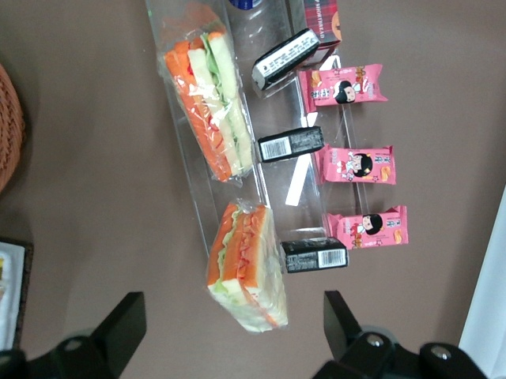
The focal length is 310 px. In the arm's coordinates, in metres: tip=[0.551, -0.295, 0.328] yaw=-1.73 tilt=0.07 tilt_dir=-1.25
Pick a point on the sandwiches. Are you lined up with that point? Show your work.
Sandwiches: at (246, 264)
Spot straight below the gripper: (238, 233)
Gap right in the image ≈ 0.006 m
Gap up in the image ≈ -0.016 m
Image right, in the arm's axes = (cos(yaw), sin(yaw)) = (cos(-1.73), sin(-1.73)) = (-0.159, -0.987)
Image up, in the arm's axes = (-sin(yaw), cos(yaw)) = (0.987, -0.159)
Move = gap right * image right + gap up * image up = 0.006 * (-0.159, -0.987) + (-0.016) * (0.987, -0.159) = (-0.017, -0.003) m
New position = tip + move = (0.551, -0.295) + (-0.017, -0.003) = (0.534, -0.298) m
Distance to move = sqrt((-0.017)^2 + (-0.003)^2) = 0.017 m
Lined up (within 0.02 m)? 0.017 < 0.02, so yes
